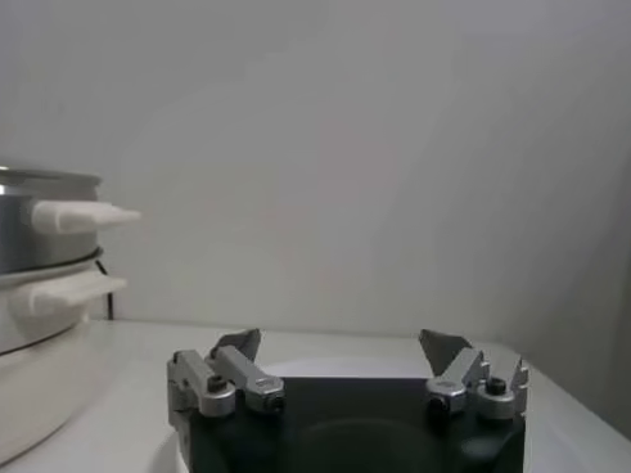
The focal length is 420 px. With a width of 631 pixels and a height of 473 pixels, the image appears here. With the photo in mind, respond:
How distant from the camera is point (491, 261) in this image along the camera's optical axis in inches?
27.14

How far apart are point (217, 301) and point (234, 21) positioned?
1.434ft

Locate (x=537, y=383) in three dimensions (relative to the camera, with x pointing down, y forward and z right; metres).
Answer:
(0.196, 0.553, 0.297)

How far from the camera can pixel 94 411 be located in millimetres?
402

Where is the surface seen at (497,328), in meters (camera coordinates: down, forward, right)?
(0.155, 0.705, 0.309)

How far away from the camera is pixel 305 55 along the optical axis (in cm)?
64.4

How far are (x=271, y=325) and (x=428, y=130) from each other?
40.3 centimetres

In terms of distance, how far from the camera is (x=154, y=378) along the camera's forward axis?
1.586 ft

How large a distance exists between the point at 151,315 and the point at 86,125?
1.033 feet

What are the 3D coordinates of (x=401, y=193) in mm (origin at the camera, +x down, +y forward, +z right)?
(-69, 672, 138)

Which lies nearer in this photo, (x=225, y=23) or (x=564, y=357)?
(x=225, y=23)

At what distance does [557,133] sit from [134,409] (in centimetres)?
70.3

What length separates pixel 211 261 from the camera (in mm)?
679

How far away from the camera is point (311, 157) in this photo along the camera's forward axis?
2.171 feet

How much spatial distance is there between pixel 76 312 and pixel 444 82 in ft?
1.915

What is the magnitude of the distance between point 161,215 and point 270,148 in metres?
0.203

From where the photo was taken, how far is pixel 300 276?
0.685 meters

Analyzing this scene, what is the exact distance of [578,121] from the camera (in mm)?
662

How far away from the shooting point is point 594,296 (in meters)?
0.700
